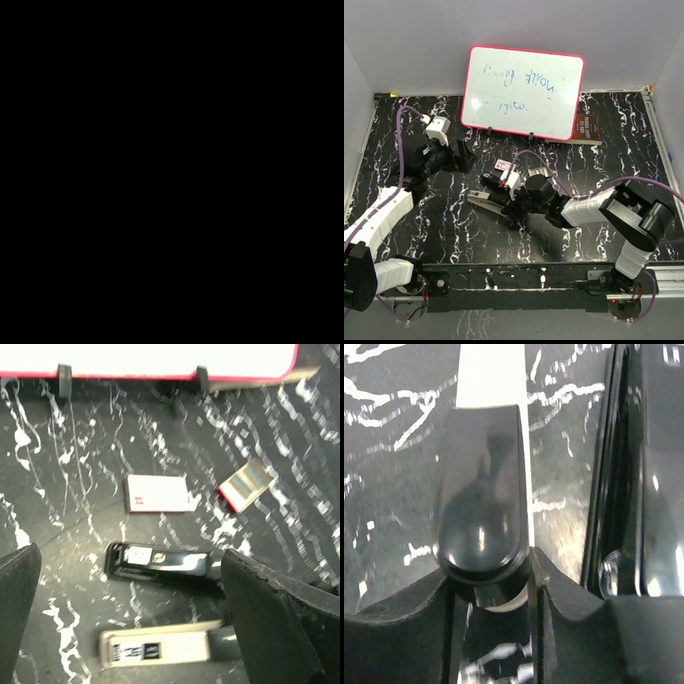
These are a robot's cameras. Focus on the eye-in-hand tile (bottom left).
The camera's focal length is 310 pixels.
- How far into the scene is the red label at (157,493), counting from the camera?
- 33.7 centimeters
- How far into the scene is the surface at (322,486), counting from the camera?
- 47.0 centimeters
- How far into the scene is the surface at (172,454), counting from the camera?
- 37.4 centimeters
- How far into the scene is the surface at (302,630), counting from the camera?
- 8.2 centimeters
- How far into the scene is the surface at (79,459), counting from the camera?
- 32.1 centimeters
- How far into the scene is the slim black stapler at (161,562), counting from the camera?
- 28.0 centimeters
